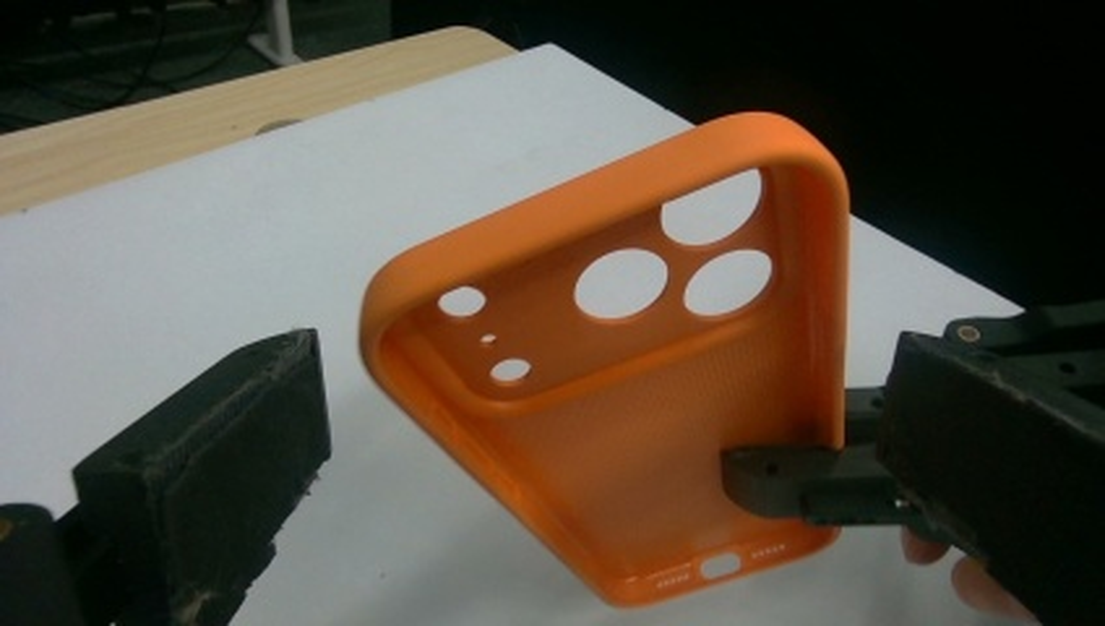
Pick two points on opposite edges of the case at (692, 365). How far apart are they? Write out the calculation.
Real size ≈ 7.8 cm
Edge pixels: (462, 464), (845, 300)
Apparent size = √((845 - 462)² + (464 - 300)²) = 417 px
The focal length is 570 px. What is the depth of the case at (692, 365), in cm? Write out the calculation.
Distance = focal length · real size / apparent size = 570 · 7.8 / 417 = 10.7 cm
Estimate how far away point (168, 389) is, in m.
0.219
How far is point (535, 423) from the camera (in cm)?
12.0
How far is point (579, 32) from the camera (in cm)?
125.8
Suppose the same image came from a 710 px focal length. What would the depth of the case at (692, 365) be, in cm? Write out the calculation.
Distance = focal length · real size / apparent size = 710 · 7.8 / 417 = 13.3 cm
